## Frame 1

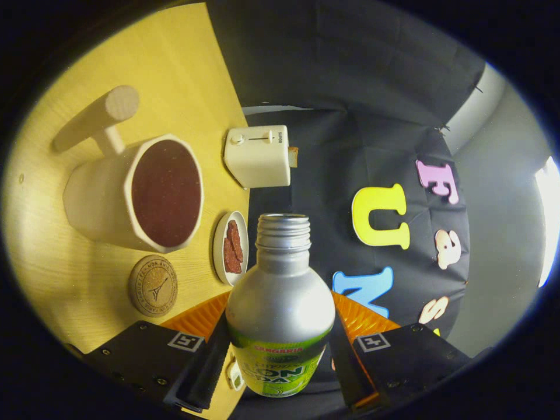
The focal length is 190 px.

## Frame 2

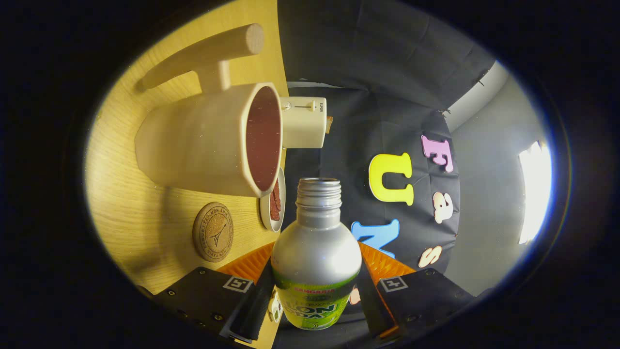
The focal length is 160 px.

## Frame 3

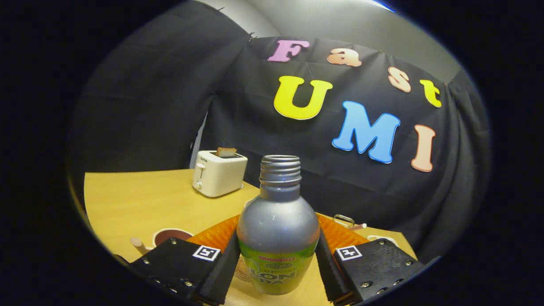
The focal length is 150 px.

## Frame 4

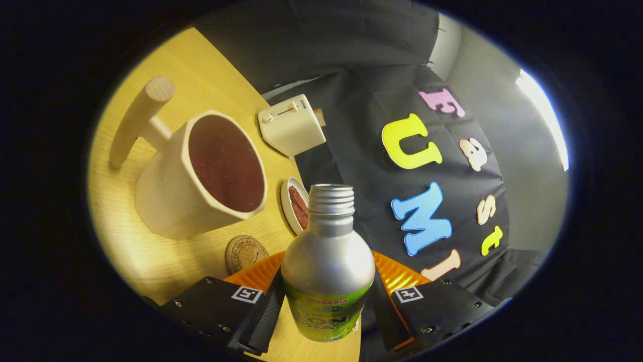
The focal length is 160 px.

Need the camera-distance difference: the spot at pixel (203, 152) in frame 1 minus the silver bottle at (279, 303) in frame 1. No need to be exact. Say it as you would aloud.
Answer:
twenty-six centimetres
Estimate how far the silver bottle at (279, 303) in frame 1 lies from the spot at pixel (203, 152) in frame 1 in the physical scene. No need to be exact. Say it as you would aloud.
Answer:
thirty-five centimetres
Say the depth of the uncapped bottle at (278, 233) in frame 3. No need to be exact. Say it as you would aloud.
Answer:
eight centimetres
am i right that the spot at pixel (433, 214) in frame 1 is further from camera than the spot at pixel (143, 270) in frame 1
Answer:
yes
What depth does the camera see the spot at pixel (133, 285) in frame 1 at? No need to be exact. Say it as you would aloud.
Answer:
fourteen centimetres
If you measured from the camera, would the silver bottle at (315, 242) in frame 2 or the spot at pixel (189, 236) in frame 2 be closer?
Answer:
the silver bottle at (315, 242) in frame 2
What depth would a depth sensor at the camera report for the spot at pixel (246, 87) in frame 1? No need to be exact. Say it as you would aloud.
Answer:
seventy-two centimetres
